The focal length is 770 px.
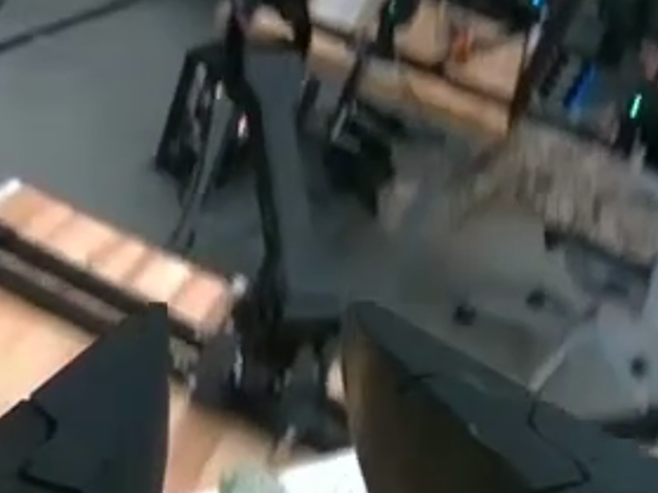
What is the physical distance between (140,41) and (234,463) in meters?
3.702

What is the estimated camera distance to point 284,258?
0.720 m

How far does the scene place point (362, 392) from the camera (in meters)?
0.099

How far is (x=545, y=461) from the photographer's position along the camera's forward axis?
6.7 centimetres

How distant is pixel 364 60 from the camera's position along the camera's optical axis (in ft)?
6.314

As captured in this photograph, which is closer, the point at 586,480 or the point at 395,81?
the point at 586,480

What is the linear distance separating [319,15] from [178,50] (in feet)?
7.147

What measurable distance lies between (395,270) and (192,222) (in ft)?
2.474

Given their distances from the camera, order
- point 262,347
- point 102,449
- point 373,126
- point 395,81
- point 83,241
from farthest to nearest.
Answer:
point 373,126 > point 395,81 > point 83,241 > point 262,347 > point 102,449

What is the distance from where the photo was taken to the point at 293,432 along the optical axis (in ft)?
2.516

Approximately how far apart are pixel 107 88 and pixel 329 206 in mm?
1312

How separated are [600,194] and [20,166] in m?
1.895

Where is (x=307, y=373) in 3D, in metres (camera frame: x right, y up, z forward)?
(-0.025, -0.132, 0.810)

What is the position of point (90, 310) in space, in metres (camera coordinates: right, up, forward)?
(-0.260, -0.070, 0.809)

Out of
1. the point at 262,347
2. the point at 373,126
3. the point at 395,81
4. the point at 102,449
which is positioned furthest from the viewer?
the point at 373,126

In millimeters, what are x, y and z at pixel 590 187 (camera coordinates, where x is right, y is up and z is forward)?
(743, 175, 2374)

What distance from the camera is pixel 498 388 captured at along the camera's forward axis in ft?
0.272

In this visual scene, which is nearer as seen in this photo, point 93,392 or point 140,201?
point 93,392

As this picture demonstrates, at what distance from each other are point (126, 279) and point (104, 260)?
4.1cm

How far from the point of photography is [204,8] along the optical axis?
4901mm

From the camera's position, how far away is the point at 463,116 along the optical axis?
1.935 m

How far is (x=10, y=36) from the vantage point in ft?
11.680

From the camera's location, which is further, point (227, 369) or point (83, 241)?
point (83, 241)
